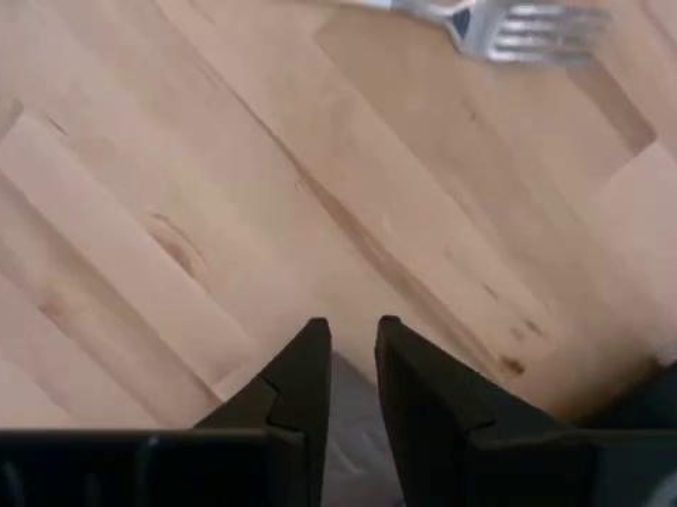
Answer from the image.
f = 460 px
which of pixel x=405, y=444 and pixel x=452, y=209 does the camera see from farther away
A. pixel x=405, y=444
B. pixel x=452, y=209

B.

Depth check: which is nearer the camera, pixel x=185, y=410 or pixel x=526, y=154?
A. pixel x=526, y=154
B. pixel x=185, y=410

A.

What's the camera depth reading for pixel x=158, y=68?
A. 0.235 m
B. 0.141 m

A.

Tell me the distance from the viewpoint to pixel x=615, y=396.
A. 0.267 m
B. 0.178 m

A.

How far is pixel x=356, y=293 from where the picture was taken?
A. 0.124 m
B. 0.260 m

B.

distance from pixel x=526, y=154 to pixel x=185, y=410?
A. 0.147 m
B. 0.251 m
C. 0.427 m

B.

